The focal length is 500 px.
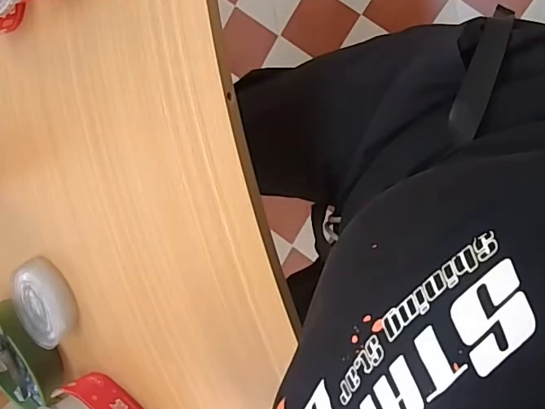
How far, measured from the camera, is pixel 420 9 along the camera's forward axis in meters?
0.956

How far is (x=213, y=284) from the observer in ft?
1.525

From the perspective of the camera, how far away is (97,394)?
579 mm

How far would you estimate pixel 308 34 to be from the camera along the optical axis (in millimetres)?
1082

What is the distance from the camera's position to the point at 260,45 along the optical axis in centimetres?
113.5

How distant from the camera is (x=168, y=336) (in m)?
0.524
